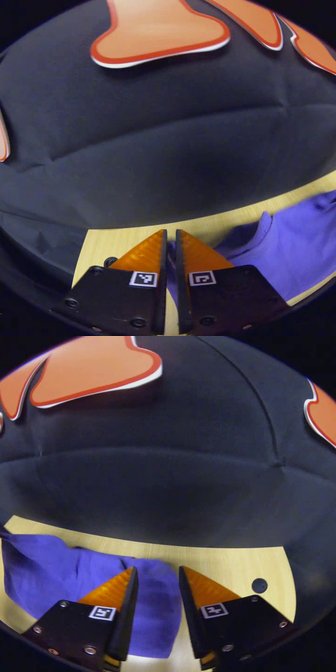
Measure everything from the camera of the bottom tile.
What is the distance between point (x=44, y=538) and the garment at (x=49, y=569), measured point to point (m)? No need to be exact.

About 0.13m, straight-line.

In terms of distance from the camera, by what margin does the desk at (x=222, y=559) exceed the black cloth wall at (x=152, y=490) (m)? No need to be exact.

Close to 0.15m.

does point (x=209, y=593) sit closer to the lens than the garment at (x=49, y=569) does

yes

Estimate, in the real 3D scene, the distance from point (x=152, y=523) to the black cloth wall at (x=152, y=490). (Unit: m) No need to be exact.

Approximately 0.11m.

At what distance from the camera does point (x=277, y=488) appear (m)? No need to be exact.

About 0.19m.

